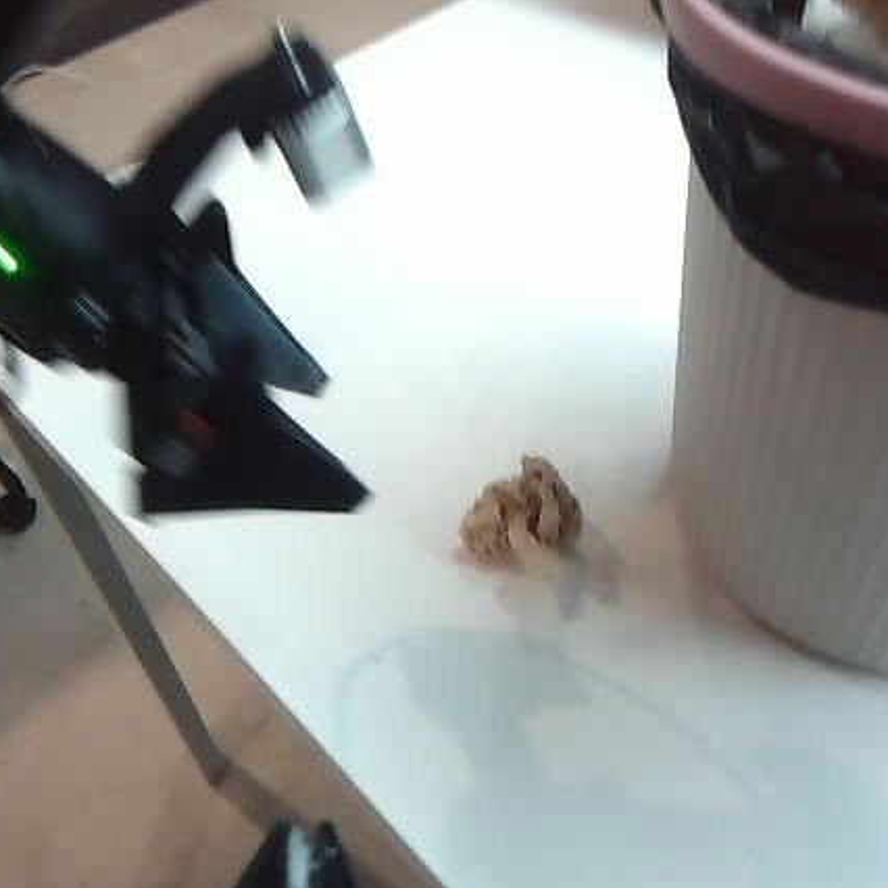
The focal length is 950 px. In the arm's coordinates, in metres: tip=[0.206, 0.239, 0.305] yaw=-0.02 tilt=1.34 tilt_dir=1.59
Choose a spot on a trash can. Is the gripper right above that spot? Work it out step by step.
Trash can: at (859, 424)
Where the gripper would land: below the image
Gap right in the image: about 0.138 m
Gap up in the image: about 0.186 m
Image right, in the arm's axes = (cos(yaw), sin(yaw)) = (cos(-0.02), sin(-0.02)) = (1.000, -0.020)
Image up, in the arm's axes = (-sin(yaw), cos(yaw)) = (0.020, 1.000)
Move = gap right * image right + gap up * image up = 0.138 * (1.000, -0.020) + 0.186 * (0.020, 1.000) = (0.142, 0.183) m
Goal = tip + move = (0.206, 0.239) + (0.142, 0.183) = (0.348, 0.422) m
Distance to move = sqrt(0.142^2 + 0.183^2) = 0.232 m
Lined up (within 0.02 m)? 0.232 >= 0.02, so no
